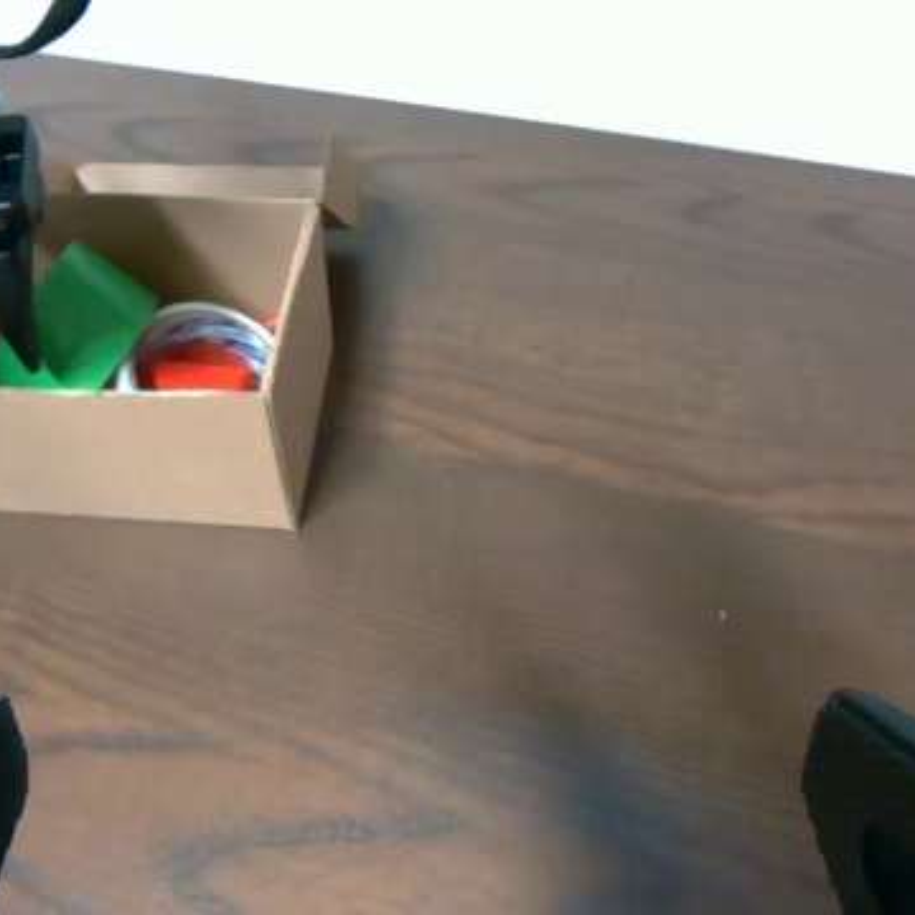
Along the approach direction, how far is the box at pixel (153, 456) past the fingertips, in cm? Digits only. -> 26.0
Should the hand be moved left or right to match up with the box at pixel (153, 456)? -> left
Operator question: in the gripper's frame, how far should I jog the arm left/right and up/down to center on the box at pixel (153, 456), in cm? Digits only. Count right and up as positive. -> -11.5, -8.2
